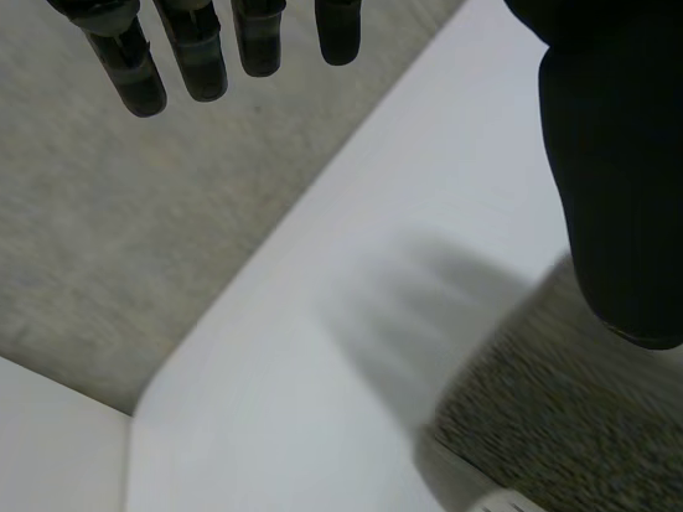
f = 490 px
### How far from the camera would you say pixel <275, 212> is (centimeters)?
55.9cm

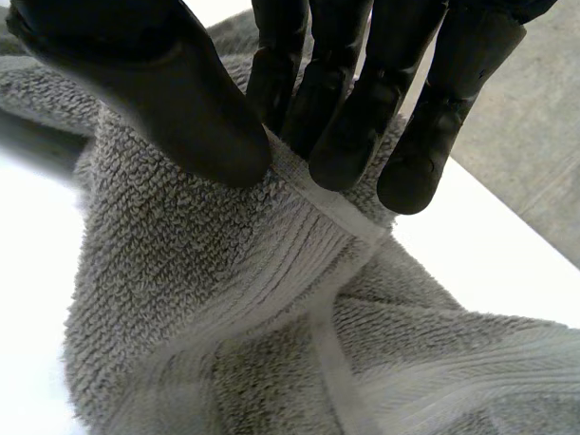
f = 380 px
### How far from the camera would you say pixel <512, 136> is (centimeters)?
65.6cm

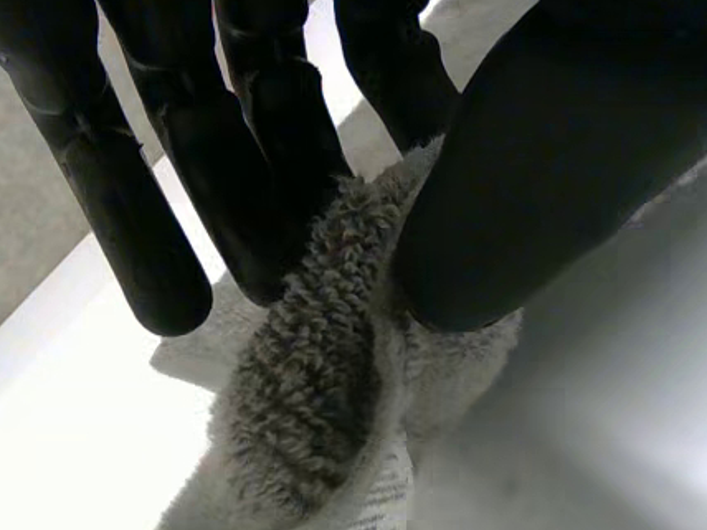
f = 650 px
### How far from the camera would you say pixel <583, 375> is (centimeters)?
22.8cm

